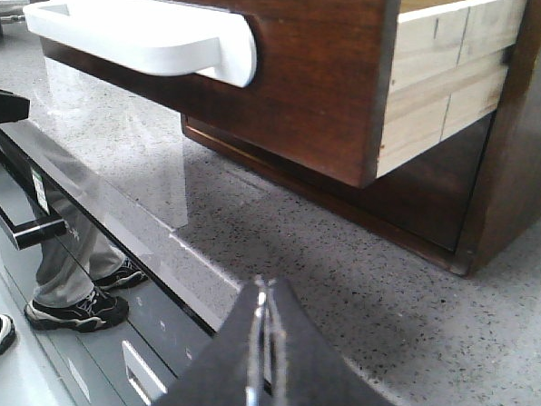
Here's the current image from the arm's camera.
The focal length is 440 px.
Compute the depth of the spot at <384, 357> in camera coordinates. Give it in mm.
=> approx. 241 millimeters
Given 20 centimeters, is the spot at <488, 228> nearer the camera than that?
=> nope
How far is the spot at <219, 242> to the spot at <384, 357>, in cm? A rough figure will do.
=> approx. 14 centimeters
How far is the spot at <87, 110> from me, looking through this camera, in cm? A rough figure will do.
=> approx. 59 centimeters
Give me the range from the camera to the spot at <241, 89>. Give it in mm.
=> approx. 201 millimeters
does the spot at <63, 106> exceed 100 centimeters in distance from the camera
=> nope
